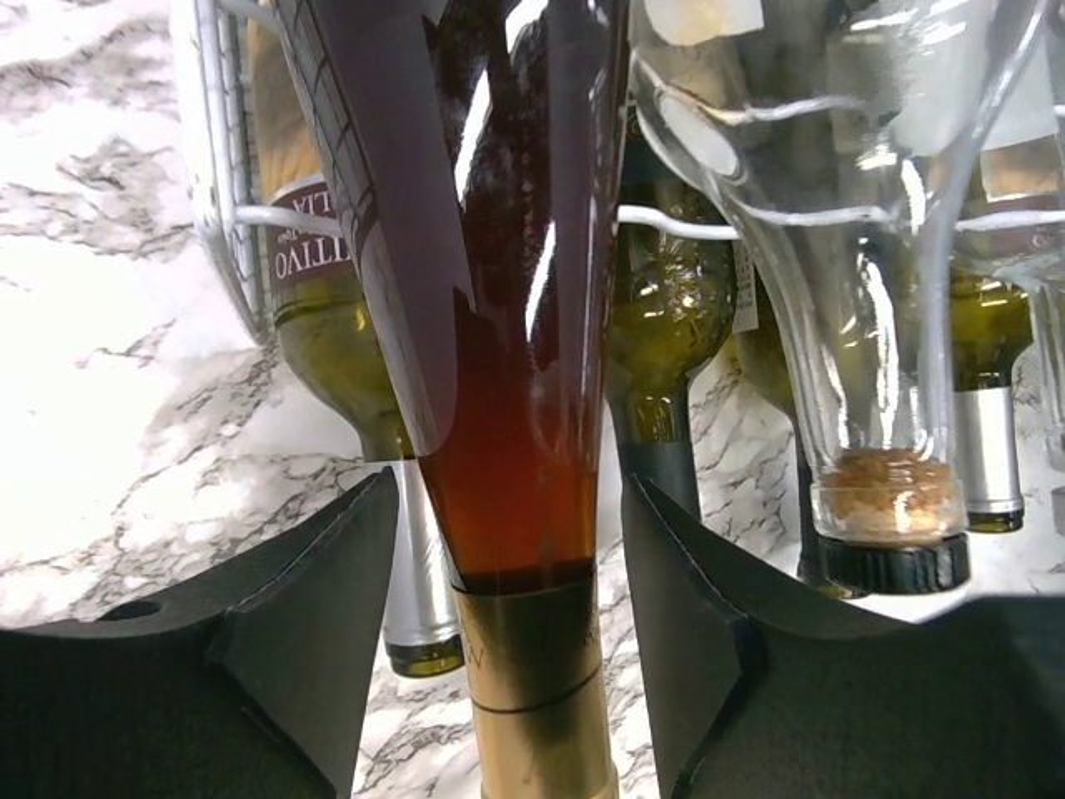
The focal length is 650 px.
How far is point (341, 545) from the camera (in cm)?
10.5
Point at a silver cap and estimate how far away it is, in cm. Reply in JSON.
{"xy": [420, 608], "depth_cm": 20.0}
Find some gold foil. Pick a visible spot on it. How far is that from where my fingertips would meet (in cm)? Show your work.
Where the fingertips would meet: at (508, 490), depth: about 14.9 cm
Gold foil: at (534, 653), depth: about 12.4 cm
Ahead = object depth - fingertip depth = 12.4 - 14.9 = -2.5 cm
Right of the fingertips: about 0.6 cm
Down from the fingertips: about 2.8 cm
Distance = sqrt(ahead^2 + right^2 + down^2) = sqrt((-2.5)^2 + 0.6^2 + 2.8^2) = 3.8 cm
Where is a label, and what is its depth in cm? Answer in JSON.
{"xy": [302, 257], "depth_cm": 18.4}
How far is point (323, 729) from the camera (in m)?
0.10
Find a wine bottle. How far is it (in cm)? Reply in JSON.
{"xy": [326, 337], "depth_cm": 19.1}
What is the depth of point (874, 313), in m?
0.13
